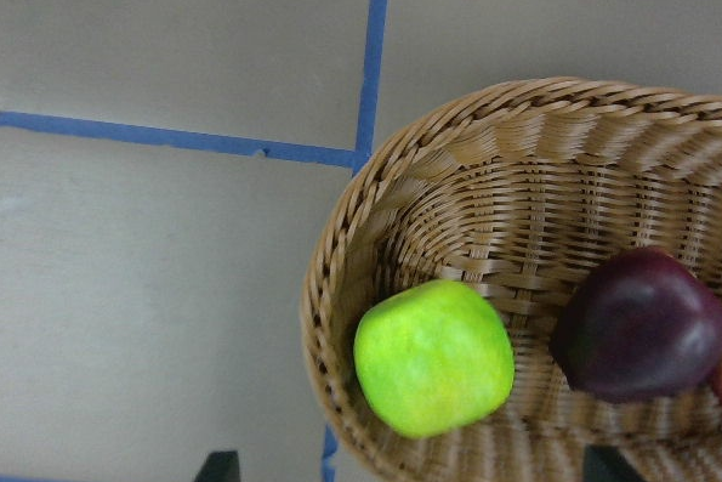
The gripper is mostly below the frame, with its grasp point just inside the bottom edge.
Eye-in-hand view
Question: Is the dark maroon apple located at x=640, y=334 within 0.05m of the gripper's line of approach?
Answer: No.

